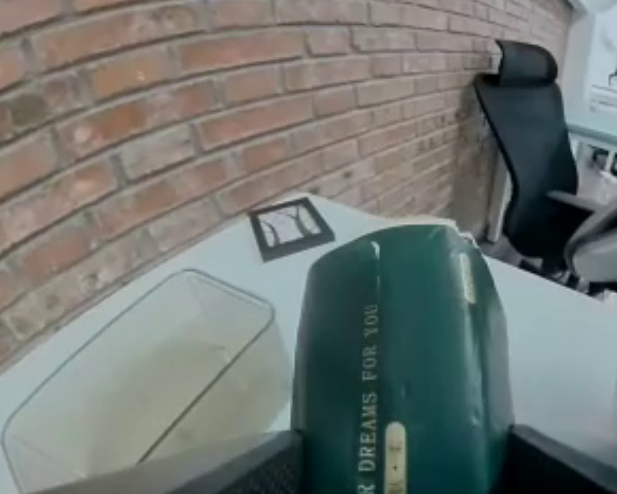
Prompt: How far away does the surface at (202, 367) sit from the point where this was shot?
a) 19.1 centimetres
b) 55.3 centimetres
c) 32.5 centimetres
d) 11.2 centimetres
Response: c) 32.5 centimetres

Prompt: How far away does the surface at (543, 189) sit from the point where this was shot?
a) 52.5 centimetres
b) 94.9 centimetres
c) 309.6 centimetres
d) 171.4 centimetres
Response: b) 94.9 centimetres

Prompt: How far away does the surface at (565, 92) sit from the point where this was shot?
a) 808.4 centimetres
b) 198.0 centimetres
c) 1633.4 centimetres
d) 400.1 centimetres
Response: b) 198.0 centimetres

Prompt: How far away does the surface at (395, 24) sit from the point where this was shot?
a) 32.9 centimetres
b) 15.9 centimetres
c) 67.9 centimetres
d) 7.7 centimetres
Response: c) 67.9 centimetres

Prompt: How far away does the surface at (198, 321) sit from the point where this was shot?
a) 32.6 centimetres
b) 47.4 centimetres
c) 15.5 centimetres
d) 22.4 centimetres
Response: a) 32.6 centimetres

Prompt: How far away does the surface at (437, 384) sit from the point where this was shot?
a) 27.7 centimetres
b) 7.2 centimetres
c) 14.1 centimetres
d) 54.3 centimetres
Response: b) 7.2 centimetres

